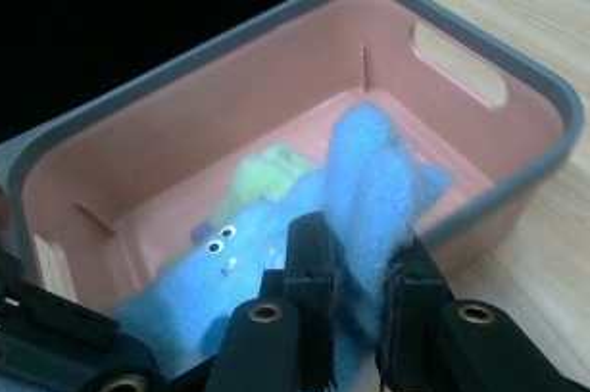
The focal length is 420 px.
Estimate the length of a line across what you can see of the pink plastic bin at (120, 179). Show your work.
True size ≈ 29.9 cm
Edges: (10, 177), (581, 113)
Size in the image = √((581 − 10)² + (177 − 113)²) = 575 px
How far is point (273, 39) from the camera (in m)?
0.281
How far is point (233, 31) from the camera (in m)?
0.270
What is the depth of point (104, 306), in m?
0.255
